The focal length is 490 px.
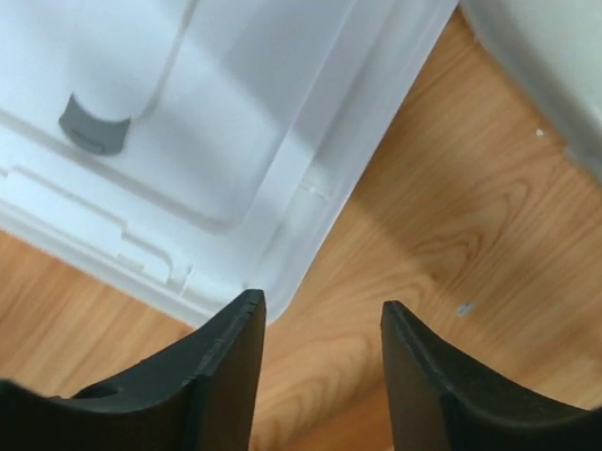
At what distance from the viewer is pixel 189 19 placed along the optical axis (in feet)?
0.645

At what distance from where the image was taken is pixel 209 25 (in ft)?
0.643

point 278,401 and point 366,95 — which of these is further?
point 278,401

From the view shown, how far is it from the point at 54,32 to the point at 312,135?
0.373 feet

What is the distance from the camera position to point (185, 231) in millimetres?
220

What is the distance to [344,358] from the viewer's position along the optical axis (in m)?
0.236

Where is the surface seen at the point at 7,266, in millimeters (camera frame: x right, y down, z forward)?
(-143, 20, 244)

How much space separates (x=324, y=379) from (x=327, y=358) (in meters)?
0.012

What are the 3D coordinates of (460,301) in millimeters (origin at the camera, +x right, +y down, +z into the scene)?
(73, 35, 220)

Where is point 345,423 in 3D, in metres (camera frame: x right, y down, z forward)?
(0.022, 0.096, 0.233)

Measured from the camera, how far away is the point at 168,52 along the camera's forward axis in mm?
201

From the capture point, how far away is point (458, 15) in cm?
18.7

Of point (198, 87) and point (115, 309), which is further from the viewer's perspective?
point (115, 309)

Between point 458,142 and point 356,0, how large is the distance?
0.224 feet

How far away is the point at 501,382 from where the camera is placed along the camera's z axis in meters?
0.082

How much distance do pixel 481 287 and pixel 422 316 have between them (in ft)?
0.098

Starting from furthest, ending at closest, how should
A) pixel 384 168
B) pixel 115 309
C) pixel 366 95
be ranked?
1. pixel 115 309
2. pixel 384 168
3. pixel 366 95

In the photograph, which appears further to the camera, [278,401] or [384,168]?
[278,401]

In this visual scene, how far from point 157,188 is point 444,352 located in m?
0.158

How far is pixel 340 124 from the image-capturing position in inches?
7.53

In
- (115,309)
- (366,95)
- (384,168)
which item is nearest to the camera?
(366,95)

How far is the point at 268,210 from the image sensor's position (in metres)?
0.209
